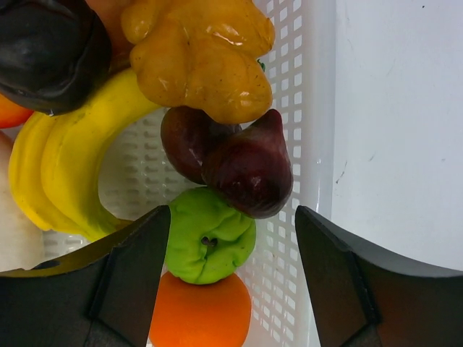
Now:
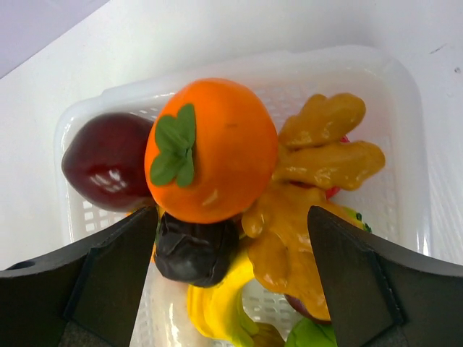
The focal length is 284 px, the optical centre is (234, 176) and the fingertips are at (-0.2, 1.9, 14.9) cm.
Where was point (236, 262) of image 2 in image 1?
[107, 82]
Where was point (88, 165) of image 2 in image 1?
out of view
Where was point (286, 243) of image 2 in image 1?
[189, 33]
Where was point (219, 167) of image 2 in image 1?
out of view
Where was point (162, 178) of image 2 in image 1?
out of view
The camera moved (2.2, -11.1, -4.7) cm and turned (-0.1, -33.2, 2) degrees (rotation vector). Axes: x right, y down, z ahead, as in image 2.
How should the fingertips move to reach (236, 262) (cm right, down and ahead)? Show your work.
Match in image 1: (107, 82)
Lens distortion: small
With the camera's turn undone = (107, 82) rotated by (0.1, 33.2, -2) degrees = (277, 90)
Disparity in y = 90 - 262 = -172 px
Pixels from centre = 90 - 176 = -86 px
Depth = (focal length × move down - pixels from centre × move ahead) / disparity = (284 × (-11.1) - (-86) × (-4.7)) / (-172) = (-3152.4 - 404.2) / (-172) = -3556.6 / (-172) = 20.7 cm
Right of the camera = (x - centre x) × depth / focal length = (236 - 234) × 20.7 / 284 = 0.1 cm
Down from the camera = (y - centre y) × depth / focal length = (262 - 176) × 20.7 / 284 = 6.3 cm
From the fingertips = (right, down, depth) - fingertips = (0.1, 6.3, 20.7) - (-0.2, 1.9, 14.9) = (0.3, 4.4, 5.8) cm
Between the fingers? no
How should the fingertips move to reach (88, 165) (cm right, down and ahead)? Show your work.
Match in image 1: out of view, so can't triangulate
Estimated depth ≈ 19.0 cm
Right of the camera = (x - centre x) × depth / focal length = (88 - 234) × 19.0 / 284 = -9.8 cm
Down from the camera = (y - centre y) × depth / focal length = (165 - 176) × 19.0 / 284 = -0.7 cm
From the fingertips = (right, down, depth) - fingertips = (-9.8, -0.7, 19.0) - (-0.2, 1.9, 14.9) = (-9.6, -2.6, 4.1) cm
Between the fingers? no
